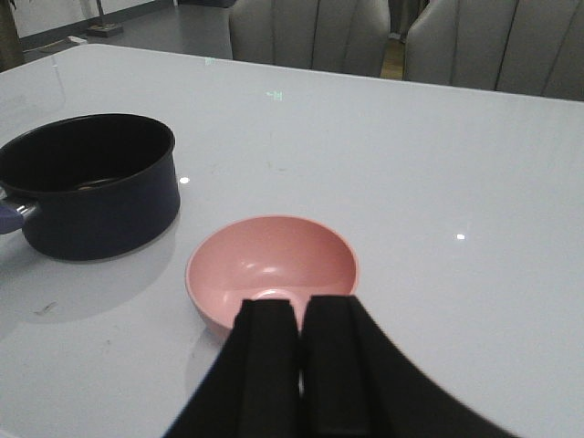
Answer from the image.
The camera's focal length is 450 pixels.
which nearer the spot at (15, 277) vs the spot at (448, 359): the spot at (448, 359)
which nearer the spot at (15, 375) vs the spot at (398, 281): the spot at (15, 375)
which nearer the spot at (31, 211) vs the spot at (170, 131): the spot at (31, 211)
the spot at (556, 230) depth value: 47.8 cm
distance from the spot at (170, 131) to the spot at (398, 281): 28.0 cm
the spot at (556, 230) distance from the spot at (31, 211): 51.0 cm
